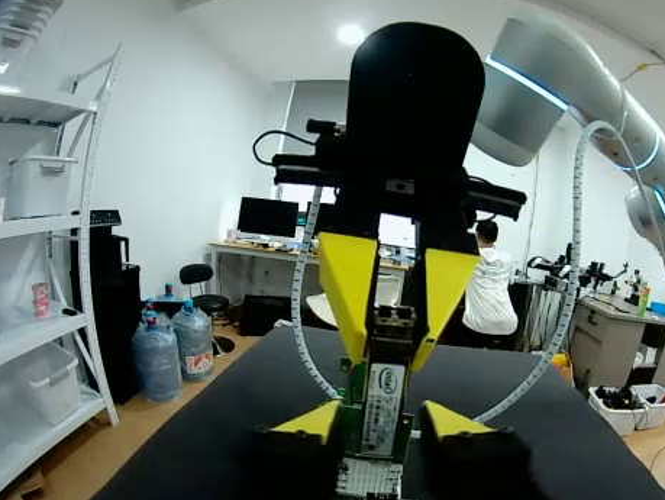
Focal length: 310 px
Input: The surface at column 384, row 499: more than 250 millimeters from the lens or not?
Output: No
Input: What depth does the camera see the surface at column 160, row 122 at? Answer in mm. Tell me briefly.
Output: The camera is separated from the surface at column 160, row 122 by 1803 millimeters.
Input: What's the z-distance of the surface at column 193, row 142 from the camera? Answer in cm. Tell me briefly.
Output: The surface at column 193, row 142 appears at a camera distance of 222.5 centimeters.
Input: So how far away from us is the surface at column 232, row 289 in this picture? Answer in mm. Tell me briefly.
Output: The surface at column 232, row 289 appears at a camera distance of 3171 millimeters.
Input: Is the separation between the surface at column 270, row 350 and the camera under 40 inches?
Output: Yes
